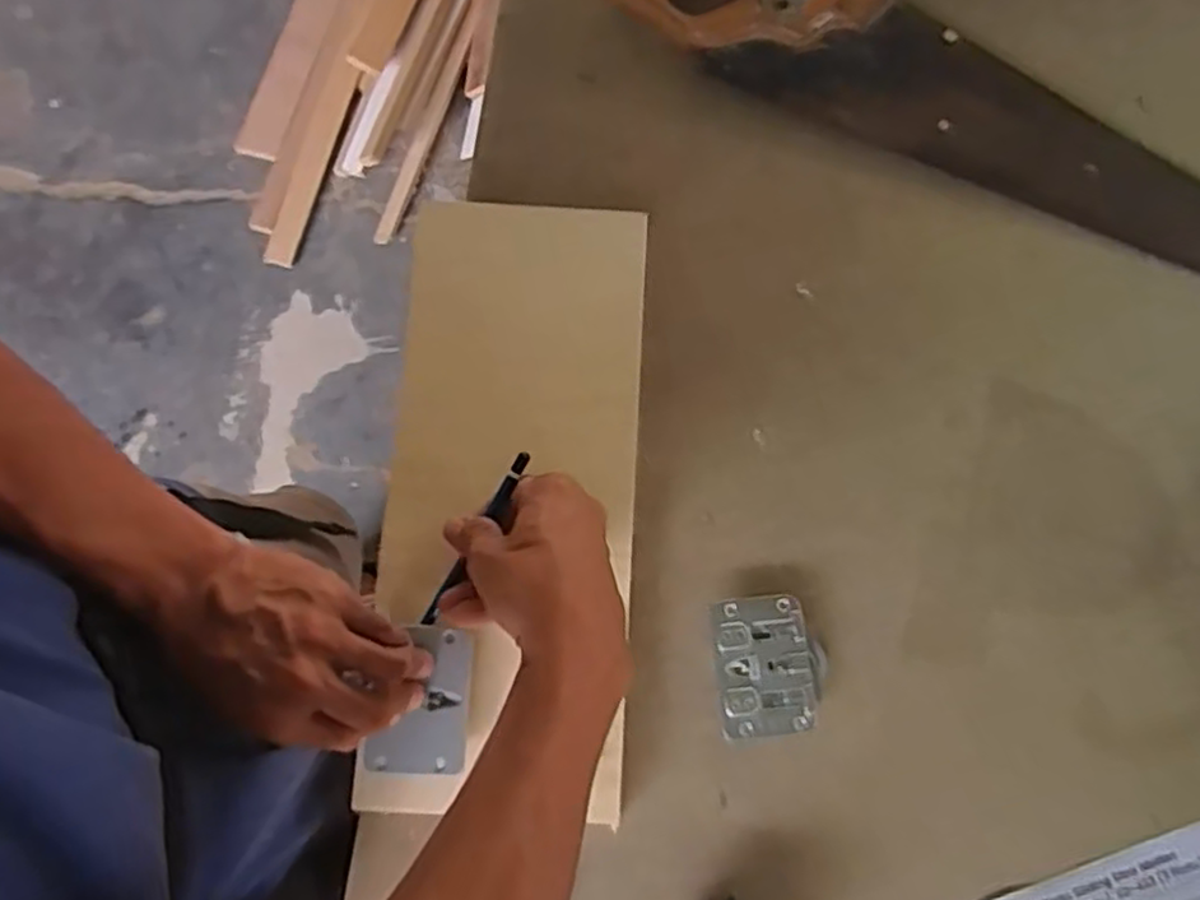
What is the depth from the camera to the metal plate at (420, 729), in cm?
47.3
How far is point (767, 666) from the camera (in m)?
0.495
